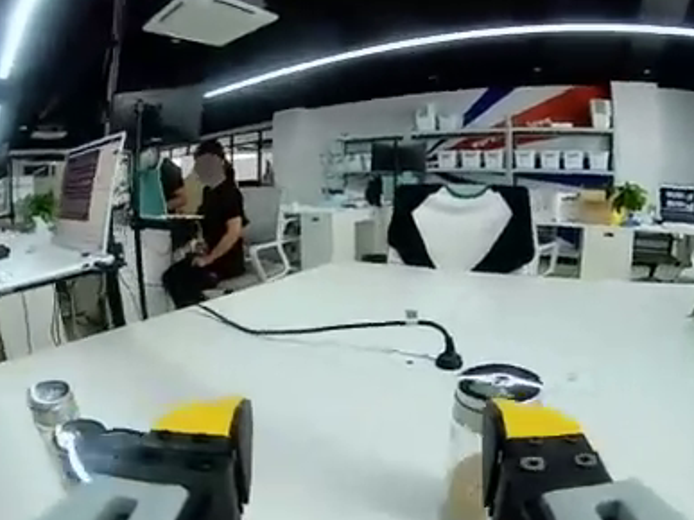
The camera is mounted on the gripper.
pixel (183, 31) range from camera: 2.77 m
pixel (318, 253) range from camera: 3.56 m
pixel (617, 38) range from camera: 2.90 m
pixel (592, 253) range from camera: 2.21 m
